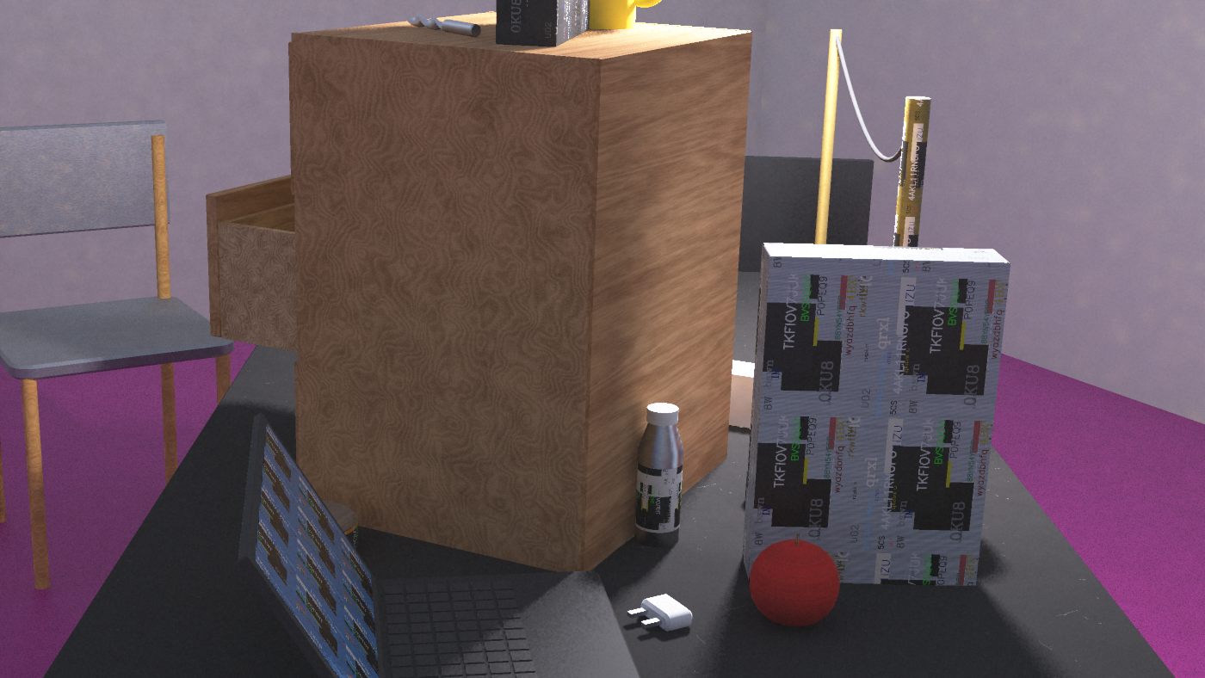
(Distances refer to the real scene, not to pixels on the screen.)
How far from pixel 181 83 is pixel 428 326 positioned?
3502mm

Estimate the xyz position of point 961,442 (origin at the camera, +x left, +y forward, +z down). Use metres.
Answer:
(-0.321, 1.416, 0.093)

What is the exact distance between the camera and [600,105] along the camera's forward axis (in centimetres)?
133.0

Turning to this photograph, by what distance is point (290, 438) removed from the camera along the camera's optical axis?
1.775m

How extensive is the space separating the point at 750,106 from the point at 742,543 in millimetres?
4460

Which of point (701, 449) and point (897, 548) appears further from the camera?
point (701, 449)

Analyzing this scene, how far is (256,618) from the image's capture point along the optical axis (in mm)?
1342

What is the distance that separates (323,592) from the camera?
3.907ft

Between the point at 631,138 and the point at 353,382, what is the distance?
1.172 feet

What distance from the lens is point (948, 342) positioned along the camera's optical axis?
4.560 feet

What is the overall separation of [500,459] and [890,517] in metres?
0.358

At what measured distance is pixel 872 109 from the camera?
536.1 cm

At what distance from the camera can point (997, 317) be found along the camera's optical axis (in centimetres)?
138.5

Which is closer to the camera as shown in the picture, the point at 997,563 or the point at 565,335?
the point at 565,335

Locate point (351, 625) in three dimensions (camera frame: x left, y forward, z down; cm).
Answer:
(19.3, 121.6, 22.0)

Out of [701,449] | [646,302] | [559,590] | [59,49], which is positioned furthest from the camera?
[59,49]

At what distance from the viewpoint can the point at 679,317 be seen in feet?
5.144

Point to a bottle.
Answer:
(659, 478)
